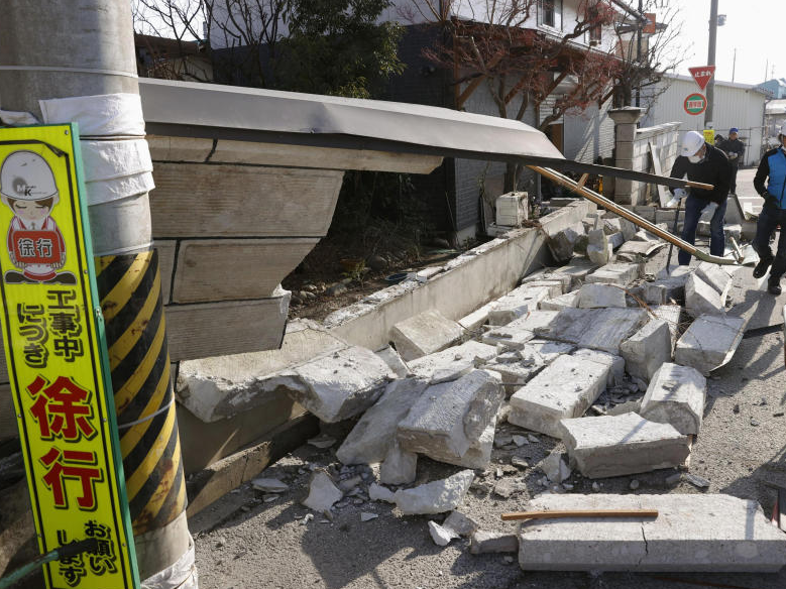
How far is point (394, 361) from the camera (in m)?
5.434
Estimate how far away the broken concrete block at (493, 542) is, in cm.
342.0
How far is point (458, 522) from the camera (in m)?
3.656
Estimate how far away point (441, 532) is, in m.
3.576
